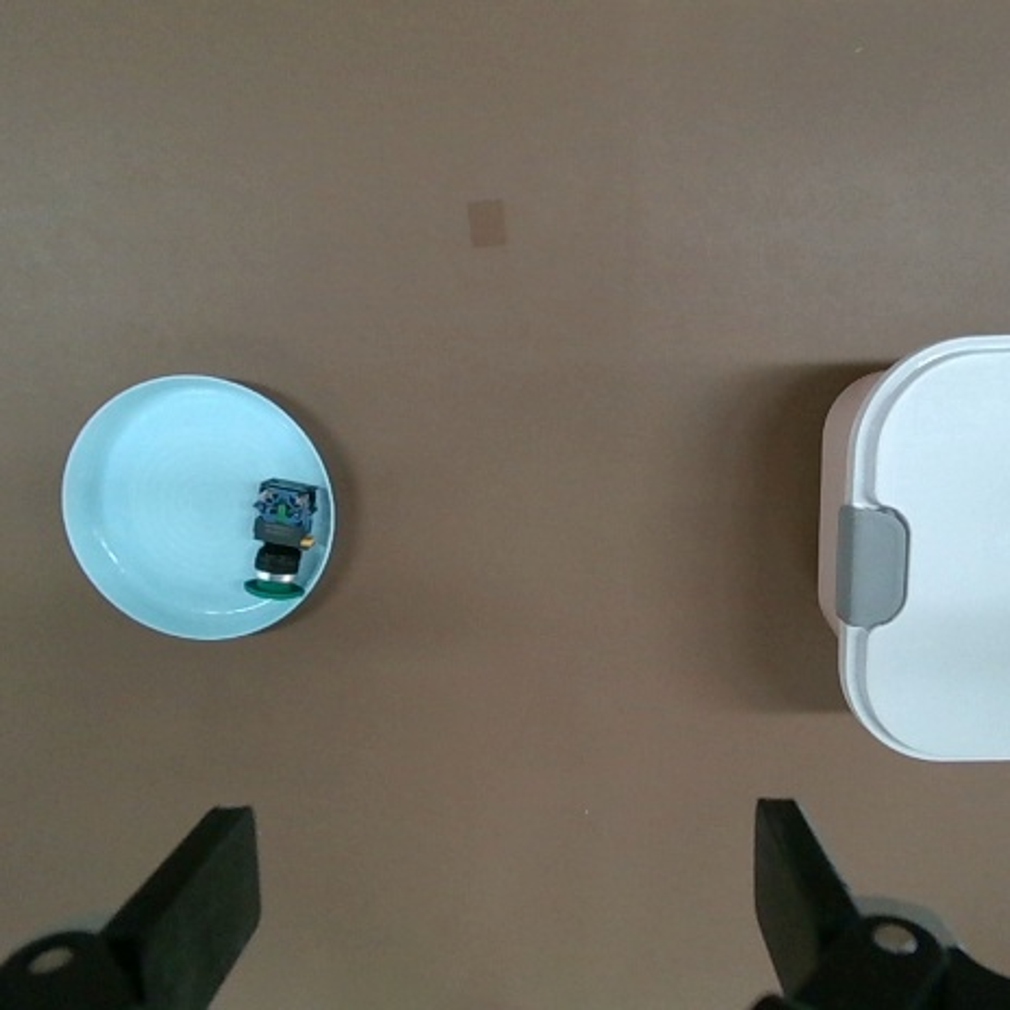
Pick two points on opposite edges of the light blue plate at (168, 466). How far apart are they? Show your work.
True size ≈ 18.4 cm
Edges: (199, 377), (199, 638)
Size in the image = 638 - 377 = 261 px
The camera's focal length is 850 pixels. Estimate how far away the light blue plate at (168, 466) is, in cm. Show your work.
Distance from the camera = focal length × true size / size in the image = 850 × 18.4 / 261 = 59.9 cm
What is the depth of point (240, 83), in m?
0.538
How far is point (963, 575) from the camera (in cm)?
45.1
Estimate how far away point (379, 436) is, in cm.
58.5
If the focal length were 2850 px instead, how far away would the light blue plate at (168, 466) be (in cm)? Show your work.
Distance from the camera = focal length × true size / size in the image = 2850 × 18.4 / 261 = 200.9 cm
